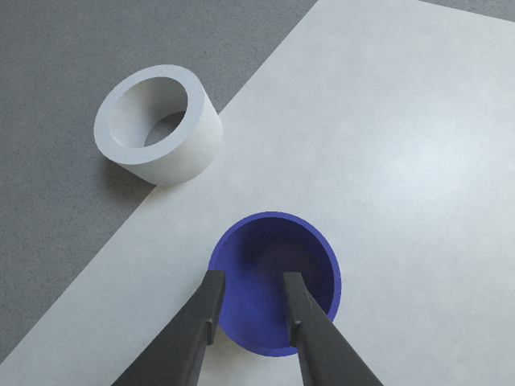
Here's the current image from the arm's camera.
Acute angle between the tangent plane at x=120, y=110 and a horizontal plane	90°
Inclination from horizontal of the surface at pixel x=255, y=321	88°
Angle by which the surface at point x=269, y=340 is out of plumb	1°
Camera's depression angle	68°
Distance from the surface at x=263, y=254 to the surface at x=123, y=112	7.4 inches
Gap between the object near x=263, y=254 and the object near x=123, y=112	3.4 inches
